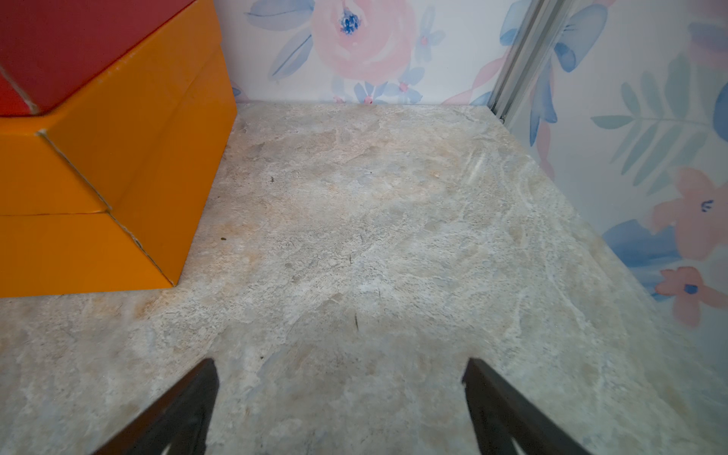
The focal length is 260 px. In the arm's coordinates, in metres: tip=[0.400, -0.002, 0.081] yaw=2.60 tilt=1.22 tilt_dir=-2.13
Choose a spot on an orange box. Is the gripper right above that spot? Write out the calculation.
Orange box: pixel (110, 166)
Going straight down, the gripper lands at: (343, 410)
Error right in the picture: about -0.122 m
Error up in the picture: about 0.080 m
Picture right, in the arm's axes = (cos(yaw), sin(yaw)) = (cos(2.60), sin(2.60)) = (-0.857, 0.516)
Picture up, in the arm's axes = (-sin(yaw), cos(yaw)) = (-0.516, -0.857)
Move = error right * picture right + error up * picture up = -0.122 * (-0.857, 0.516) + 0.080 * (-0.516, -0.857) = (0.063, -0.132) m
New position = tip + move = (0.400, -0.002) + (0.063, -0.132) = (0.463, -0.134) m
Length of the move = sqrt(0.063^2 + (-0.132)^2) = 0.146 m
Lined up (within 0.02 m)? 0.146 >= 0.02, so no
